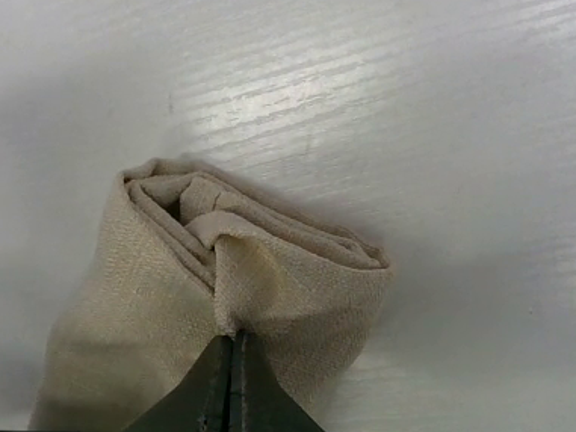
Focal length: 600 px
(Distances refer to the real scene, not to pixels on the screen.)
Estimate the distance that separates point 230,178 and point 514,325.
3.4 inches
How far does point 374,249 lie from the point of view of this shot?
6.4 inches
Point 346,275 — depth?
5.8 inches
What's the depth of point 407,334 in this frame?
6.5 inches
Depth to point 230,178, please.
6.8 inches
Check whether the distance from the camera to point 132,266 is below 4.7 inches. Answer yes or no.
no
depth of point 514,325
6.2 inches
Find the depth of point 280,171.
6.6 inches
